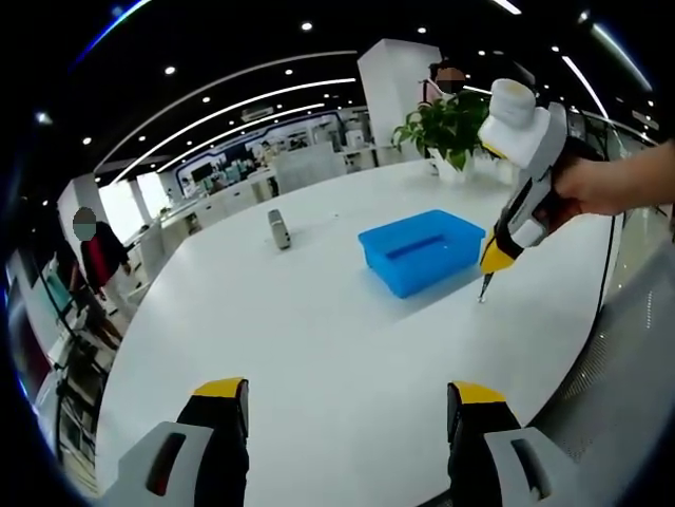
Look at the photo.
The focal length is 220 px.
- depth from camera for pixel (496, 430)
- Pixel (496, 430) sits about 51 mm away.
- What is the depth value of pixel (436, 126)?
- Looks like 548 mm.
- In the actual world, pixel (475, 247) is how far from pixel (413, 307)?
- Looks like 137 mm.
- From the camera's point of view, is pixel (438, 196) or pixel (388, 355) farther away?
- Pixel (438, 196), by depth.
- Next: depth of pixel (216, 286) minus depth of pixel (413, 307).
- Approximately 156 mm.
